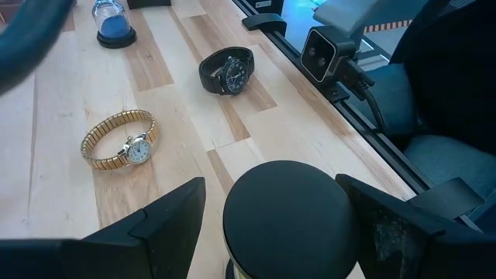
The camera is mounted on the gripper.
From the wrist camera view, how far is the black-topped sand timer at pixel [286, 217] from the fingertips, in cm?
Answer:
3.1 centimetres
